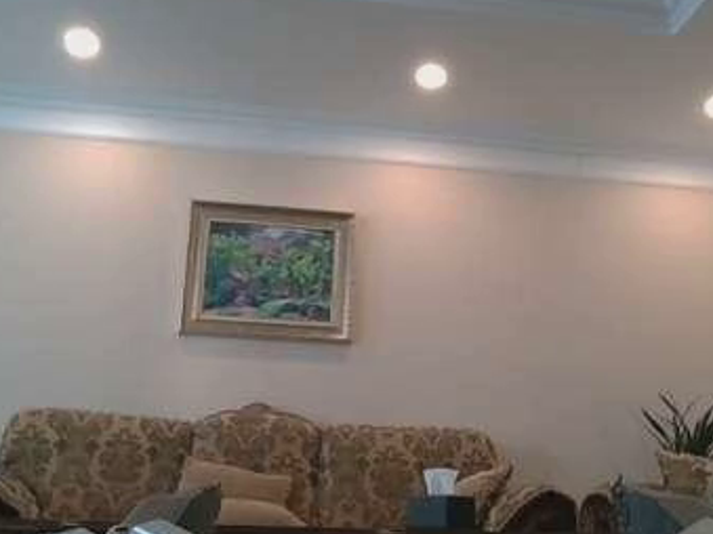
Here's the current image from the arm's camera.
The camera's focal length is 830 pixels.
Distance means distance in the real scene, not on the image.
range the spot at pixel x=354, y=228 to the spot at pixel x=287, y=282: 0.43m.
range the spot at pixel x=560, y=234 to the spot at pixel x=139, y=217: 2.07m.
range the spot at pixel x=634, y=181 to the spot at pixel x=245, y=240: 2.06m.
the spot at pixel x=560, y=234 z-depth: 4.17m.
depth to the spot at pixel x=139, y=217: 3.91m.
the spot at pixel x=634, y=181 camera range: 4.33m.
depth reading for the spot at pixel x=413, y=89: 3.90m.
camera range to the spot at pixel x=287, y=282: 3.89m.
